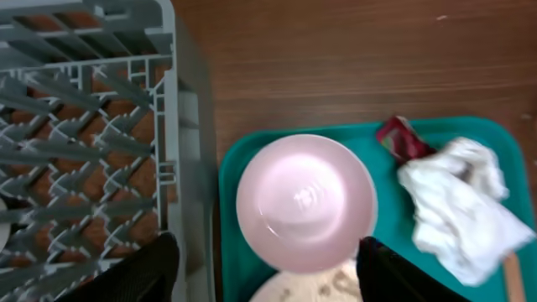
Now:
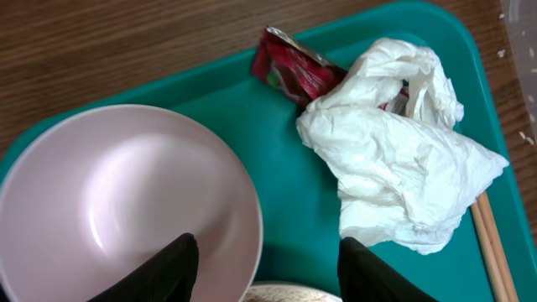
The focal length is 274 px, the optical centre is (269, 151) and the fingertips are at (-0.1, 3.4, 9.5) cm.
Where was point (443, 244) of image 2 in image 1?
[477, 279]
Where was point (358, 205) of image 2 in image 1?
[429, 227]
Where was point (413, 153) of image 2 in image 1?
[469, 206]
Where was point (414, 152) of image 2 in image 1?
[470, 205]
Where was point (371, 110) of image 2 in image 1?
[447, 174]
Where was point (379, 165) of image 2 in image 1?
[446, 207]
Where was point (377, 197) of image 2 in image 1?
[441, 227]
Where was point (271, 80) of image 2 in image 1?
[384, 142]
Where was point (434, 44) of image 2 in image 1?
[494, 146]
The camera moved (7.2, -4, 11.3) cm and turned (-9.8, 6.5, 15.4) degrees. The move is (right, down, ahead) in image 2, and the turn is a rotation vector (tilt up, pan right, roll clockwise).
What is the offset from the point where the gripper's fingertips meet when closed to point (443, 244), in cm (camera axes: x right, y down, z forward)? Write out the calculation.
Same point in image 1: (477, 279)
Lens distortion: small
With the camera's turn undone = (477, 279) rotated by (9.8, -6.5, -15.4) degrees = (441, 171)
Shift in y = 171 - 244 = -73 px
Pixels from centre = 171 - 151 = 20 px
Depth = (focal length · move down - pixels from centre · move ahead) / shift = (274 · (-4) - 20 · 11.3) / (-73) = (-1096 - 226) / (-73) = -1322 / (-73) = 18.1 cm
Right of the camera ≈ 11.6 cm
Down from the camera ≈ 6.3 cm
From the fingertips = (right, down, depth) - fingertips = (11.6, 6.3, 18.1) - (-0.1, 3.4, 9.5) = (11.7, 2.9, 8.6) cm
If I closed now, would that point be between the fingertips? no
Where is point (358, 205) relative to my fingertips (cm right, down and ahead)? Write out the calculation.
Same point in image 1: (429, 227)
Lens distortion: small
With the camera's turn undone = (429, 227) rotated by (9.8, -6.5, -15.4) degrees = (395, 139)
Shift in y = 139 - 205 = -66 px
Pixels from centre = 139 - 151 = -12 px
Depth = (focal length · move down - pixels from centre · move ahead) / shift = (274 · (-4) - (-12) · 11.3) / (-66) = (-1096 - (-135.6)) / (-66) = -960.4 / (-66) = 14.6 cm
Right of the camera = (x - centre x) · depth / focal length = (358 - 269) · 14.6 / 274 = 4.7 cm
Down from the camera = (y - centre y) · depth / focal length = (205 - 151) · 14.6 / 274 = 2.9 cm
From the fingertips = (right, down, depth) - fingertips = (4.7, 2.9, 14.6) - (-0.1, 3.4, 9.5) = (4.8, -0.5, 5.1) cm
If I closed now, would that point be between the fingertips? no
